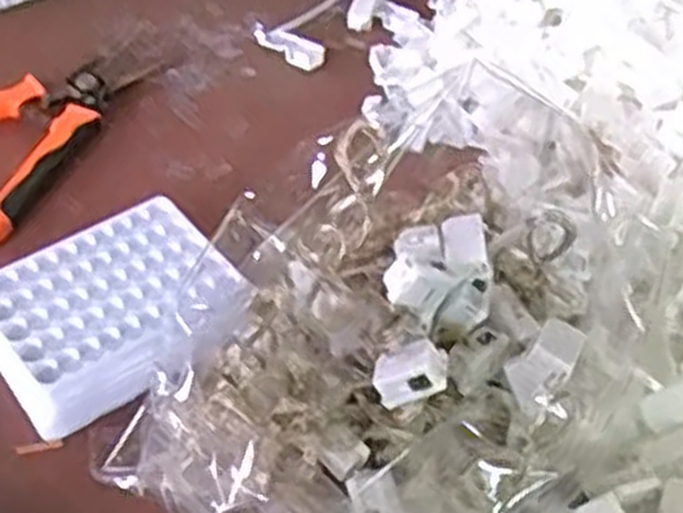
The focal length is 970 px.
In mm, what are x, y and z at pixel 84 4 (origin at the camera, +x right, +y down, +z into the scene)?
(-196, -192, 725)

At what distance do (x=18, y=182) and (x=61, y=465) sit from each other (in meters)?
0.201

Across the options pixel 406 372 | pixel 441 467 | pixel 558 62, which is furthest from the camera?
pixel 558 62

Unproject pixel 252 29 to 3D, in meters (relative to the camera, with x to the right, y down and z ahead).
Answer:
(-0.070, -0.179, 0.756)

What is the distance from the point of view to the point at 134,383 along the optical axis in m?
0.490

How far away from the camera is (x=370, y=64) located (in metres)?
0.713

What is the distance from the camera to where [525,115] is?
1.999 feet

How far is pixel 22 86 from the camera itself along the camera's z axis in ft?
2.125

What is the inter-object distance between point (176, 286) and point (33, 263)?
0.257 ft

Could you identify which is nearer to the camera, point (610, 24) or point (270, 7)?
point (610, 24)

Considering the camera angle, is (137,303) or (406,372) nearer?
(406,372)

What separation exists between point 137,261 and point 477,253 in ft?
0.668

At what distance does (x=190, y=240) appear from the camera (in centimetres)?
53.7

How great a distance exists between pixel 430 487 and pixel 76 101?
369mm

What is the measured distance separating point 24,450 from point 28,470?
0.010 m

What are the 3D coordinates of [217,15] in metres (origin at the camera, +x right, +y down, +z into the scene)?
(-0.098, -0.190, 0.754)

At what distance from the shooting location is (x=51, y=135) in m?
0.616

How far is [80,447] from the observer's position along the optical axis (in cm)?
48.0

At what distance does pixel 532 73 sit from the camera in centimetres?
61.1

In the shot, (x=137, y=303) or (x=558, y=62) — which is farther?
(x=558, y=62)

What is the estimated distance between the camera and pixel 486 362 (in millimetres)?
407

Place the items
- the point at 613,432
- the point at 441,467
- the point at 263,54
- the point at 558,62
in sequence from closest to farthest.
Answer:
1. the point at 441,467
2. the point at 613,432
3. the point at 558,62
4. the point at 263,54

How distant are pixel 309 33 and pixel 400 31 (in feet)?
0.235
